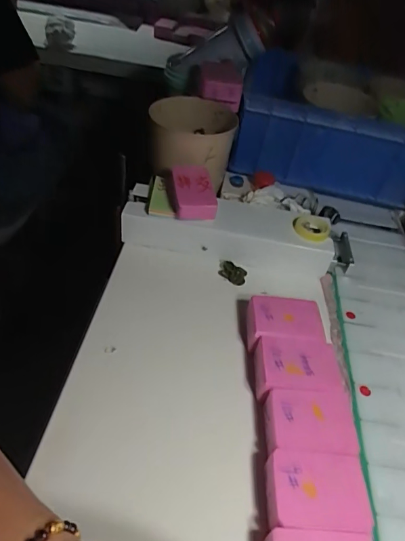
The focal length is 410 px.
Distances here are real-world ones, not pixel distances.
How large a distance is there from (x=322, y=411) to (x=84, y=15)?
138.7 cm

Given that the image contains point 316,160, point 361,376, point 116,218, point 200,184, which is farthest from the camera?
point 116,218

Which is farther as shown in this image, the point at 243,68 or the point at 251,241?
the point at 243,68

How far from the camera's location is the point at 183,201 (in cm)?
47.1

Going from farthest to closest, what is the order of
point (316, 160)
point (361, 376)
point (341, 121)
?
1. point (316, 160)
2. point (341, 121)
3. point (361, 376)

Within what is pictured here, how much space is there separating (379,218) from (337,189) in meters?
0.083

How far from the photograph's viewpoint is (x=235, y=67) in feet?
2.122

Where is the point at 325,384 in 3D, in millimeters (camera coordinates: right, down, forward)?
(108, 99, 360)

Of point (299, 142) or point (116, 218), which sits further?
point (116, 218)

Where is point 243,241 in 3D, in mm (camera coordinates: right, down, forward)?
(49, -35, 490)

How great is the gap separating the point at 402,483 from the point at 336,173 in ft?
1.454

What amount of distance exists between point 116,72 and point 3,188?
16.08 inches

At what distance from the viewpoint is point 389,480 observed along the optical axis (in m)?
0.332

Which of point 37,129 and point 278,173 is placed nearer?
point 278,173

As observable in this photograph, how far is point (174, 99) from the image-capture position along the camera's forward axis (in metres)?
0.567

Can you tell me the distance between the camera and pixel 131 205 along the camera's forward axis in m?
0.506

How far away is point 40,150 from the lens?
3.443 ft

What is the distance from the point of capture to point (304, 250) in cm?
48.4

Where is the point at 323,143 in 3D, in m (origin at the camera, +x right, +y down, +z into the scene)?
(0.175, -0.184, 0.594)

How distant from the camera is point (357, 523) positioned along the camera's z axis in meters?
0.283

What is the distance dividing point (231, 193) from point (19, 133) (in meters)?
0.639

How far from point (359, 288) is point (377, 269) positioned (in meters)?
0.049

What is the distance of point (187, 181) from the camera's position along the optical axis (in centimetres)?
48.5
